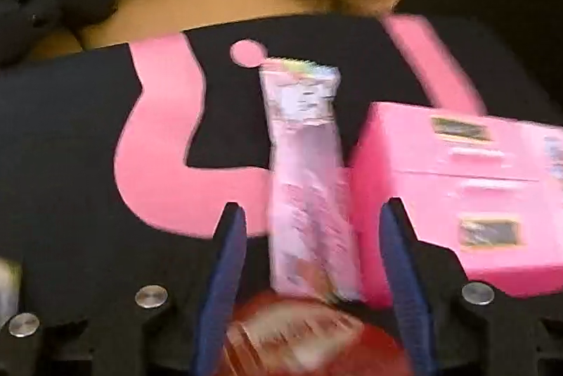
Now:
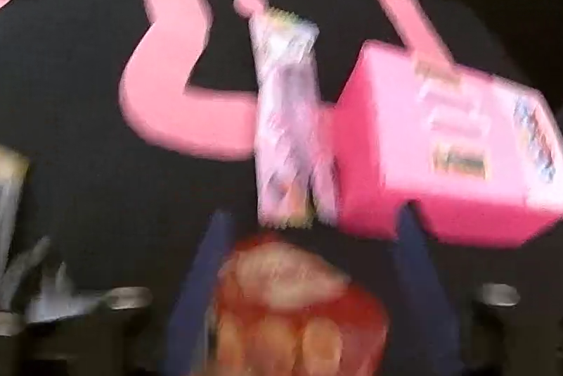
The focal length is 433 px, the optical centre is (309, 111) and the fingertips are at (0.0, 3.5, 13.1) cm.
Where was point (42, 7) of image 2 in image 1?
[22, 84]
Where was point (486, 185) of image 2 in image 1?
[523, 251]
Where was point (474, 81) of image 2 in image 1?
[500, 126]
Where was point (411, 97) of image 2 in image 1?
[436, 160]
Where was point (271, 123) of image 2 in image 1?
[286, 195]
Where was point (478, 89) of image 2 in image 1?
[507, 136]
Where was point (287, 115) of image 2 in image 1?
[304, 183]
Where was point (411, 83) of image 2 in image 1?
[433, 142]
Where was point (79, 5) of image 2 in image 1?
[61, 78]
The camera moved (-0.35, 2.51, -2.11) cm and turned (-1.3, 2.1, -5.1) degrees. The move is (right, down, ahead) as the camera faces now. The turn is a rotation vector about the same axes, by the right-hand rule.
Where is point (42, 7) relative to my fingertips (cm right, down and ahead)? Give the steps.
In image 1: (22, 84)
Lens distortion: large, but it has little effect on this depth
With the camera's turn undone = (22, 84) rotated by (1.3, -2.1, 5.1) degrees = (2, 46)
Parallax in x = 2 - 42 = -40 px
Pixels from centre = 2 - 309 = -307 px
Depth = (focal length * move right - pixels from centre * move ahead) / parallax = (433 * (-0.35) - (-307) * (-2.11)) / (-40) = (-151.55 - 647.77) / (-40) = -799.32 / (-40) = 20.0 cm
Right of the camera: about -14.7 cm
Down from the camera: about -5.7 cm
From the fingertips = (right, down, depth) - fingertips = (-14.7, -5.7, 20.0) - (0.0, 3.5, 13.1) = (-14.7, -9.2, 6.9) cm
Between the fingers? no
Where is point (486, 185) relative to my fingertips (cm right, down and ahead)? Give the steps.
In image 1: (523, 251)
Lens distortion: too large to triangulate
Depth by eye: about 16.2 cm
Right of the camera: about 7.1 cm
Down from the camera: about 3.0 cm
From the fingertips = (right, down, depth) - fingertips = (7.1, 3.0, 16.2) - (0.0, 3.5, 13.1) = (7.1, -0.5, 3.1) cm
Between the fingers? no
